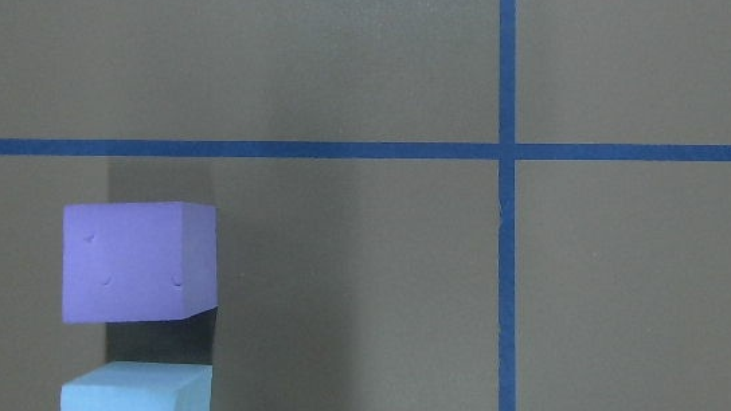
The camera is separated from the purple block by 0.317 m.
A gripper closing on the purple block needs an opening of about 0.080 m.
